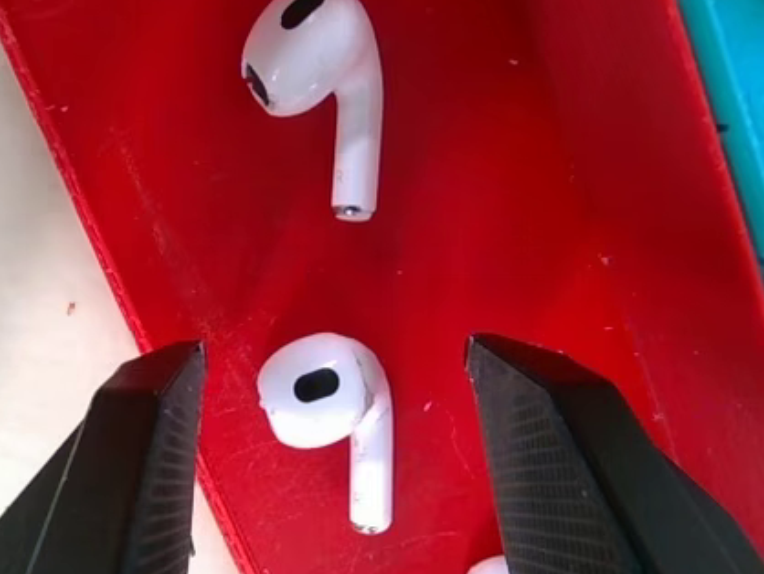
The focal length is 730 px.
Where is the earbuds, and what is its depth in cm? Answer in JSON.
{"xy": [331, 401], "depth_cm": 10.7}
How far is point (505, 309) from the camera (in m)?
0.12
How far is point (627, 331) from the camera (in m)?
0.13
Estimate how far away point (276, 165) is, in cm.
11.8
